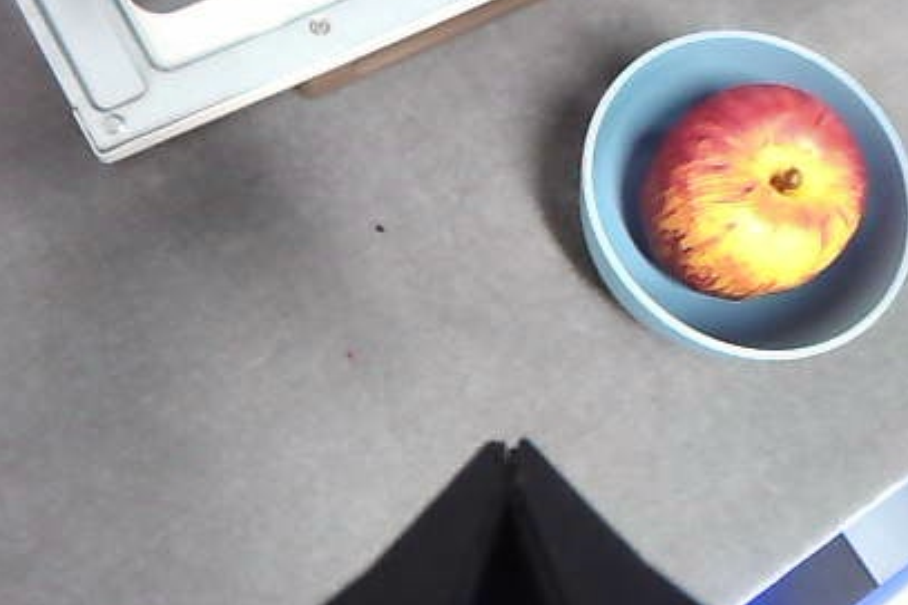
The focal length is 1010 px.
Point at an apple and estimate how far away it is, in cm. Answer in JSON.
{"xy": [755, 184], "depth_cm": 33.5}
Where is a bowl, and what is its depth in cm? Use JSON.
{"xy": [806, 322], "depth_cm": 35.9}
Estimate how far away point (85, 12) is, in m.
0.34
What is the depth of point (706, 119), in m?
0.35
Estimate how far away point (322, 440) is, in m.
0.35
